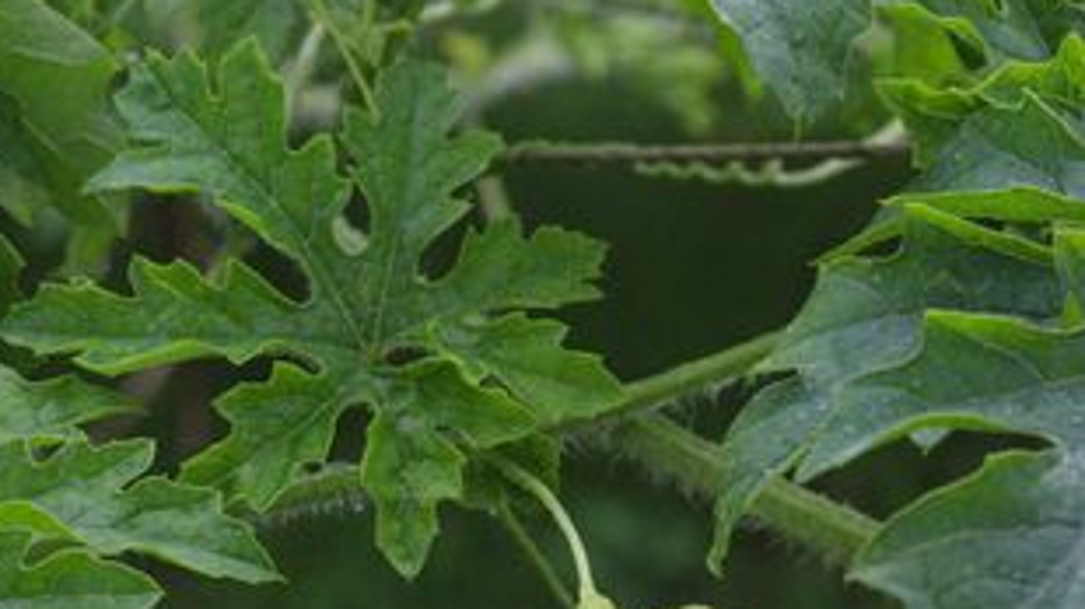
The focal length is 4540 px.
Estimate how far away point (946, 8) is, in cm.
78.6
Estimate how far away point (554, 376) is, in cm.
78.7
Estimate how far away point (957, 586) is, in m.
0.69
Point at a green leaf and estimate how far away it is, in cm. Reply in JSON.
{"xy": [337, 299], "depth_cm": 80.1}
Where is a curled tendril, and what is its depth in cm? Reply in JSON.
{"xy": [750, 173], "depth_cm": 94.4}
